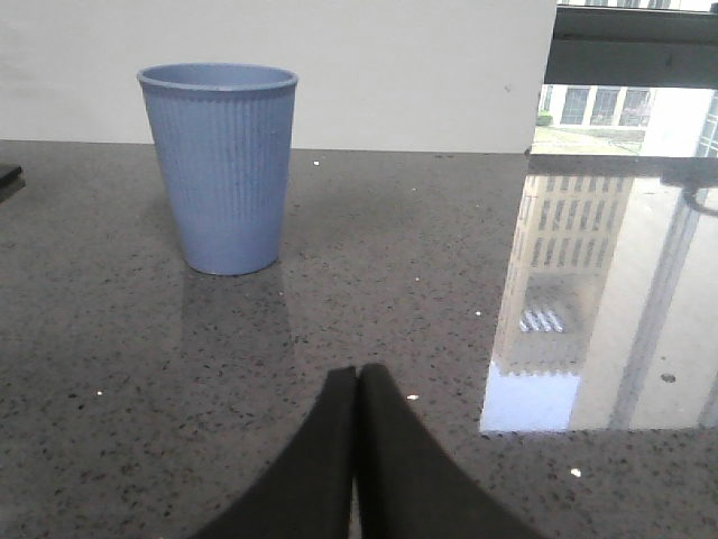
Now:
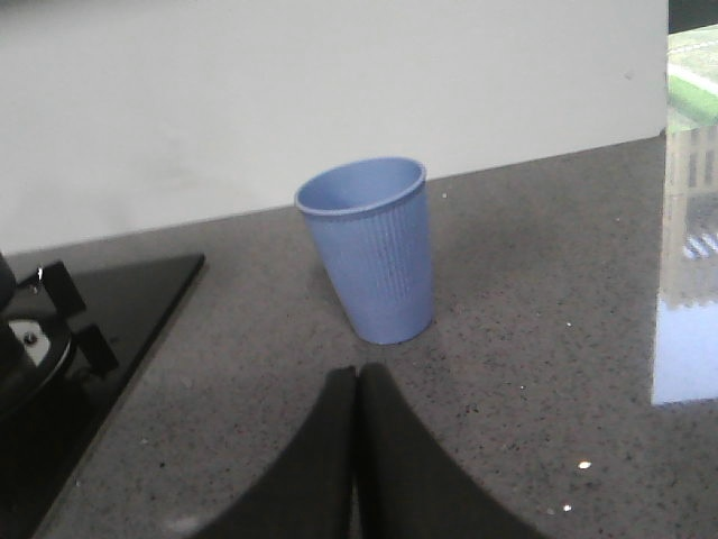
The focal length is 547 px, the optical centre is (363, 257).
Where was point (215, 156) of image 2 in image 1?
[62, 68]
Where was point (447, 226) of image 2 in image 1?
[312, 187]
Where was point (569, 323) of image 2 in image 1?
[417, 279]
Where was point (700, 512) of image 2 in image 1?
[522, 449]
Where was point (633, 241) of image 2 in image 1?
[488, 224]
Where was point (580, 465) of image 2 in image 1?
[406, 398]
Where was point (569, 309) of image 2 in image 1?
[420, 267]
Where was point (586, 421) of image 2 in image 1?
[419, 360]
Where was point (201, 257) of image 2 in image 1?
[16, 169]
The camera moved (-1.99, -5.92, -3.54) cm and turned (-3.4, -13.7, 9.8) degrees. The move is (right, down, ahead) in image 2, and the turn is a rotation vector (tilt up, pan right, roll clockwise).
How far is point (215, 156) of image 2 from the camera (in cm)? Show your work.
Match in image 1: (62, 68)
Lens distortion: small
Without the rotation = (62, 68) rotated by (3.4, 13.7, -9.8) degrees = (184, 91)
Parallax in y = 91 - 156 = -65 px
Pixels from centre = 91 - 257 = -166 px
Depth = (focal length · move down - pixels from centre · move ahead) / parallax = (547 · (-5.92) - (-166) · (-3.54)) / (-65) = (-3238.24 - 587.64) / (-65) = -3825.88 / (-65) = 58.9 cm
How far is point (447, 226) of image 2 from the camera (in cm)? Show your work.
Match in image 1: (312, 187)
Lens distortion: small
Without the rotation = (312, 187) rotated by (3.4, 13.7, -9.8) degrees = (429, 152)
Parallax in y = 152 - 226 = -74 px
Pixels from centre = 152 - 257 = -105 px
Depth = (focal length · move down - pixels from centre · move ahead) / parallax = (547 · (-5.92) - (-105) · (-3.54)) / (-74) = (-3238.24 - 371.7) / (-74) = -3609.94 / (-74) = 48.8 cm
